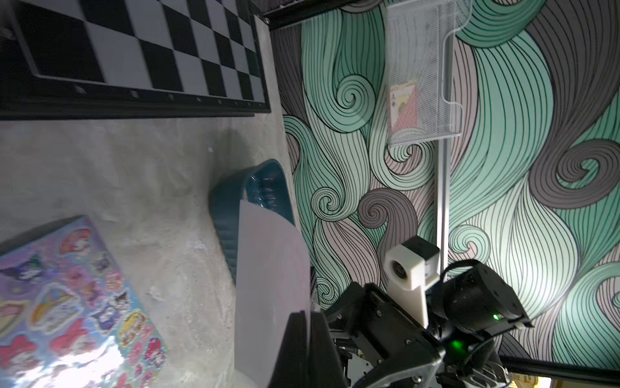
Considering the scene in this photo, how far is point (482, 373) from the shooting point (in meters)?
0.28

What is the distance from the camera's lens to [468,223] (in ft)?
2.04

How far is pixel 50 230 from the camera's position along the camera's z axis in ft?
0.55

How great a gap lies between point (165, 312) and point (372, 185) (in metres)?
0.57

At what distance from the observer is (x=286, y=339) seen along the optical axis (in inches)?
2.93

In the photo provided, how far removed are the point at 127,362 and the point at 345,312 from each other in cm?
23.1

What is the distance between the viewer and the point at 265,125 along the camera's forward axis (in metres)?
0.51

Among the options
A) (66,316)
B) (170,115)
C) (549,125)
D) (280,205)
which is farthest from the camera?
(549,125)

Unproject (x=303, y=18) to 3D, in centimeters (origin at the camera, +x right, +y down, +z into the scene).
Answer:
(-0.7, -44.2, 57.3)

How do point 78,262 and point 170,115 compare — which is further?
point 170,115

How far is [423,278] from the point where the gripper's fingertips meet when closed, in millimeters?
171

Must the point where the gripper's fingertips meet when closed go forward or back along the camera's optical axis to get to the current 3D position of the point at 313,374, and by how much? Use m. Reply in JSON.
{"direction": "back", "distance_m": 0.032}

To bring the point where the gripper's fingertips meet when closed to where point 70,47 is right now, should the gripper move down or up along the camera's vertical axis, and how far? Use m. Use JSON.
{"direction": "up", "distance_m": 0.150}

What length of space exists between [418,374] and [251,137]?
42.1cm

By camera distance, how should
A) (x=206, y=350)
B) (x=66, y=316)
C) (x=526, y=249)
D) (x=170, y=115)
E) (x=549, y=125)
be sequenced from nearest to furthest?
(x=66, y=316) → (x=170, y=115) → (x=206, y=350) → (x=549, y=125) → (x=526, y=249)

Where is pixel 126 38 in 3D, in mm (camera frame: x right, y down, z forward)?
(-156, -130, 189)

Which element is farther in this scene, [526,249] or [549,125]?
[526,249]

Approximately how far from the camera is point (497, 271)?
63.6cm

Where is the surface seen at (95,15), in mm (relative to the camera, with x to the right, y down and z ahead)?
(-163, -133, 168)

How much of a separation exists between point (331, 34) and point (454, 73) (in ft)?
1.06

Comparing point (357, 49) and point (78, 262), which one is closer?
point (78, 262)

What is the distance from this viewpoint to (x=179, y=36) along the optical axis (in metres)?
0.24

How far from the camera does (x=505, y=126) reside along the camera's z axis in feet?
1.75

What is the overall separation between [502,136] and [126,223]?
2.500 feet

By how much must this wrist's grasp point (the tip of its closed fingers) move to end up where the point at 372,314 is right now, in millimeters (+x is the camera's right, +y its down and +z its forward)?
(83, 86, 176)

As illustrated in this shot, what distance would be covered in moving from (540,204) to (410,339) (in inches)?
24.10

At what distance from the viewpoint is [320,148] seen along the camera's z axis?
673mm
